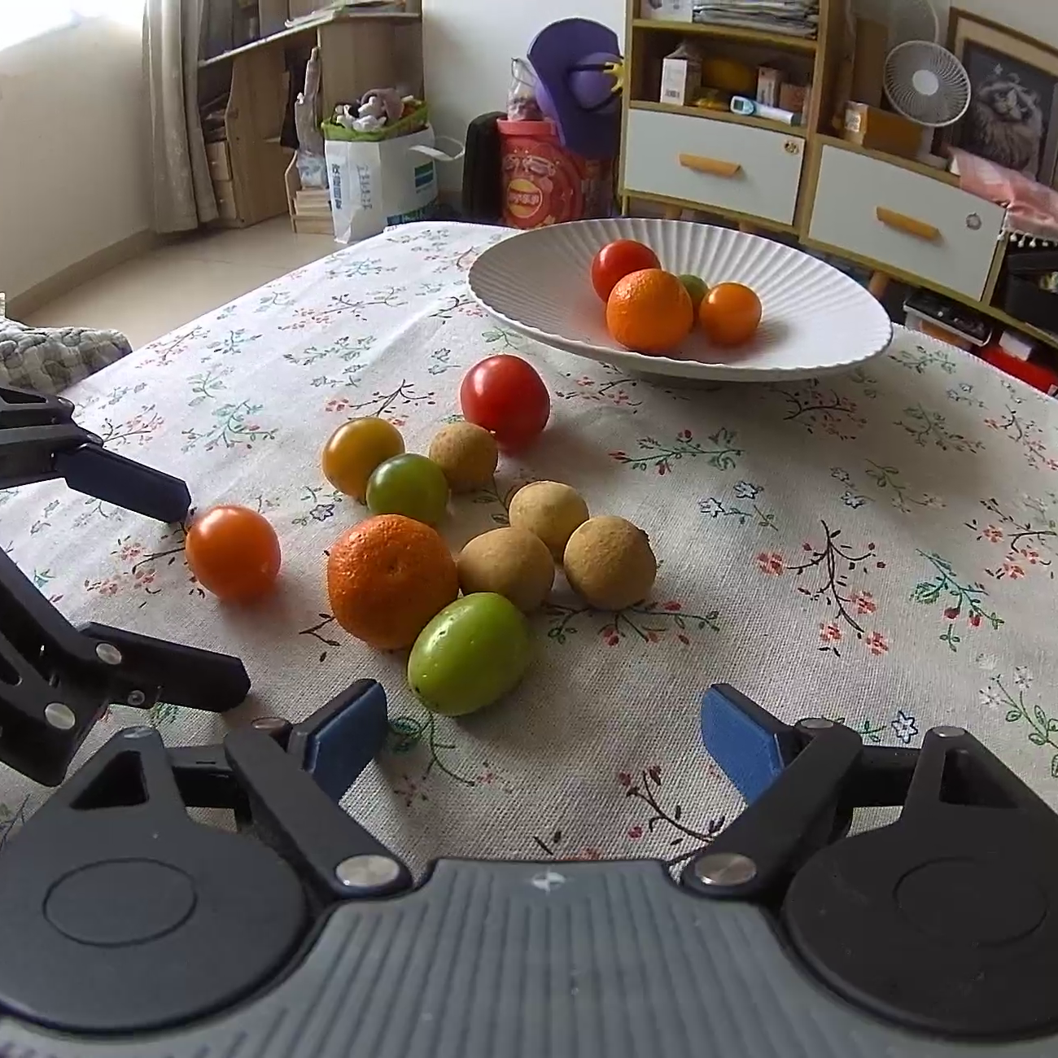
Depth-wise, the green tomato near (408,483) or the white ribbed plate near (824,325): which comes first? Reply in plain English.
Of the green tomato near (408,483) and the white ribbed plate near (824,325), the lower depth value goes to the green tomato.
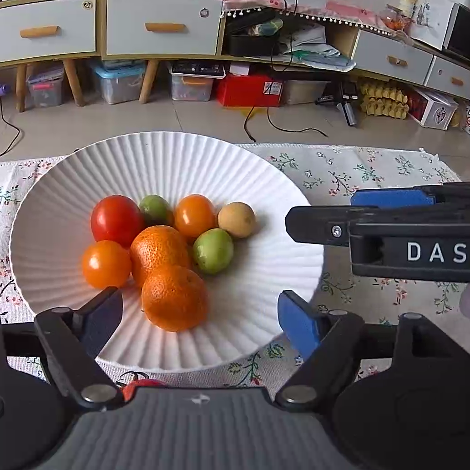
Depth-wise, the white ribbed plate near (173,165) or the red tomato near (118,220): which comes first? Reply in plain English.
Of the white ribbed plate near (173,165) and the red tomato near (118,220), the lower depth value goes to the red tomato.
